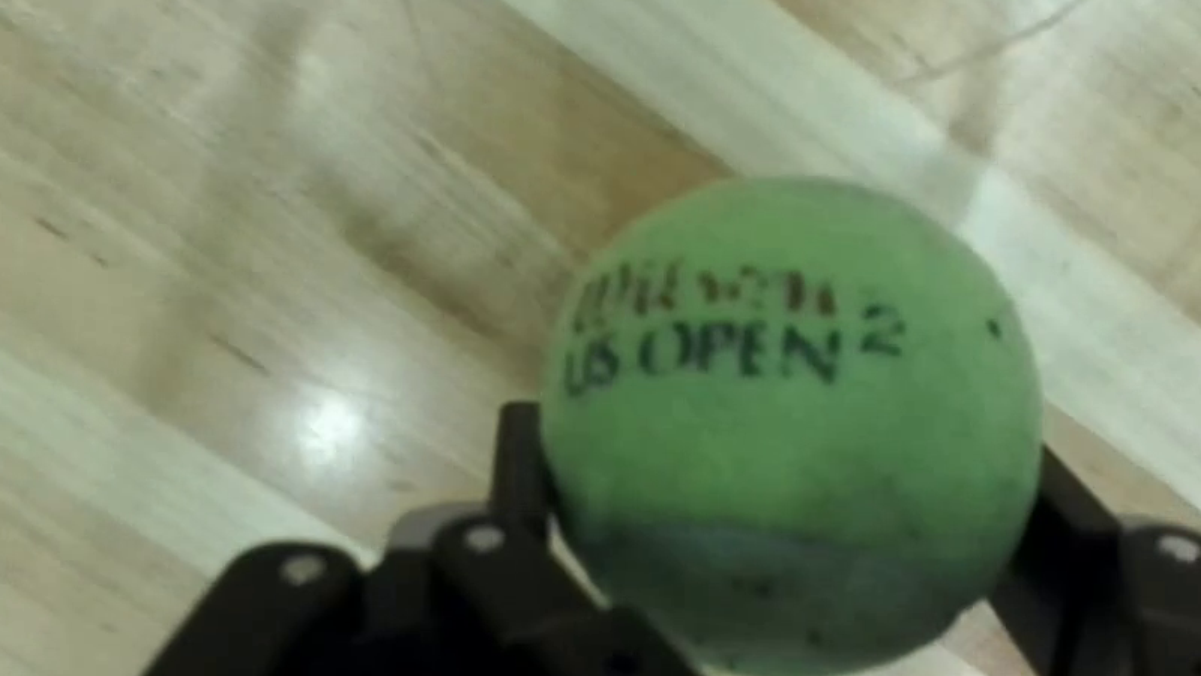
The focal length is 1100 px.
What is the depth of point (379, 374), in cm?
21.9
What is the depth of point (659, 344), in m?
0.126
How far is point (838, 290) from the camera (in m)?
0.123
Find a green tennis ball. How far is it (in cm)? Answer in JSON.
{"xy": [794, 410], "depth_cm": 11.9}
